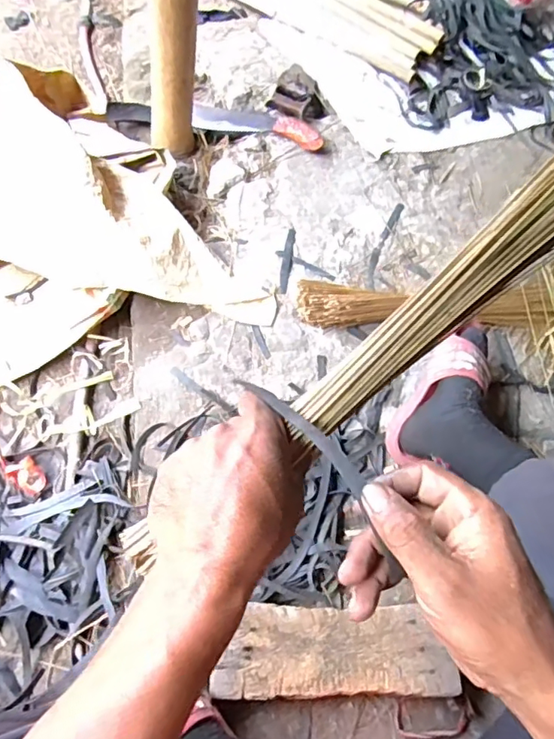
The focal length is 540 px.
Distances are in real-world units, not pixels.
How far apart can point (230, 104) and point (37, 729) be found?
1168 mm

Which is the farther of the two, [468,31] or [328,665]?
[468,31]

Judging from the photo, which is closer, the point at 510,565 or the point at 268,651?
the point at 510,565

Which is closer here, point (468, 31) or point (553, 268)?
point (553, 268)

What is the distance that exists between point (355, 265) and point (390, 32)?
2.062ft

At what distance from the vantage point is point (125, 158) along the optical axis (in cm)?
96.9

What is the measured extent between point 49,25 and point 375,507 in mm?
1469

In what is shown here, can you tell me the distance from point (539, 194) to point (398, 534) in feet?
0.824

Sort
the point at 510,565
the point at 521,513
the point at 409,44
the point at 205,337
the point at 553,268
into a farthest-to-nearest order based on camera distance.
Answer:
the point at 409,44 > the point at 553,268 > the point at 205,337 > the point at 521,513 > the point at 510,565

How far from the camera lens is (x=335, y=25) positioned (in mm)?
1245

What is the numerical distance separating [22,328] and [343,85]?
2.757 feet

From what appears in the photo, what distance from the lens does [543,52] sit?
132.0 cm

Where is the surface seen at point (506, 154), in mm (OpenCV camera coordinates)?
(504, -473, 1189)

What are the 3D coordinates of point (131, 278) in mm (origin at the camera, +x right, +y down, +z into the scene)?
(-243, -152, 896)

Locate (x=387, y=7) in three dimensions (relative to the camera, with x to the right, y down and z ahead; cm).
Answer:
(25.7, -84.2, 125.8)

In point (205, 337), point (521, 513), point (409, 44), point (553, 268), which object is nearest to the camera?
point (521, 513)

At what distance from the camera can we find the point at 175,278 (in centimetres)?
89.9

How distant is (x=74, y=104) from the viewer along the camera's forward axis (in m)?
1.118

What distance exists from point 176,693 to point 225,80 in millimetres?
1195

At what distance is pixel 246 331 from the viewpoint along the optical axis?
2.956 ft

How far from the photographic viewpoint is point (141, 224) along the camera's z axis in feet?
2.894

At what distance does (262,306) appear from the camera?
920mm

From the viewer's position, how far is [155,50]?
2.963ft
